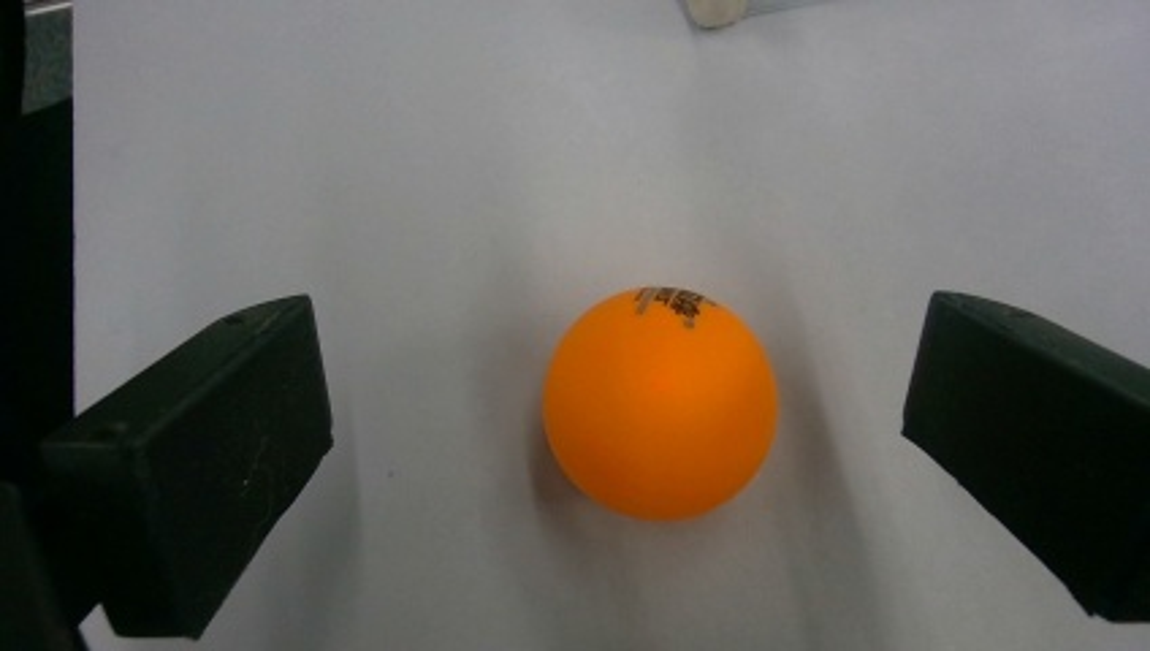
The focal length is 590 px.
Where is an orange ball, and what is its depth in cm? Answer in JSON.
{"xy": [660, 402], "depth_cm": 9.0}
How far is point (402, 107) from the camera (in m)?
0.14
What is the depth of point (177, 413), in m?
0.06
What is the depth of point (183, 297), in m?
0.14
